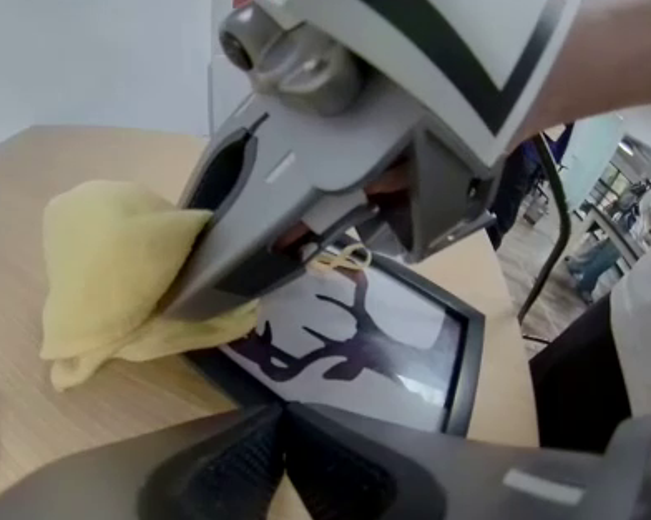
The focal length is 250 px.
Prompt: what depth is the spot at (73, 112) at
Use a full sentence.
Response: The spot at (73, 112) appears at a camera distance of 45.9 cm.

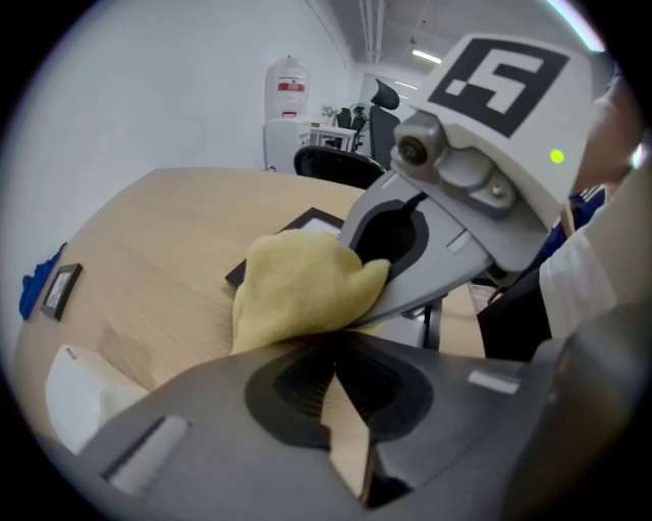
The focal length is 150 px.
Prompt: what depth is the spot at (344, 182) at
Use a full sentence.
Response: The spot at (344, 182) appears at a camera distance of 58.5 cm.

